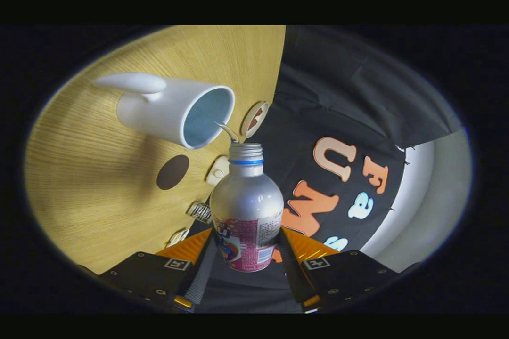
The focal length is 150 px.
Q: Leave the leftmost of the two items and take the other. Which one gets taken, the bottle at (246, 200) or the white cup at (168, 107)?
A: the bottle
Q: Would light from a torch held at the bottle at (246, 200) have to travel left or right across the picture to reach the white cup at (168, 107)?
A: left
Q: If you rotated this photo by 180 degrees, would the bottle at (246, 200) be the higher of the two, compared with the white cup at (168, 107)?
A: yes
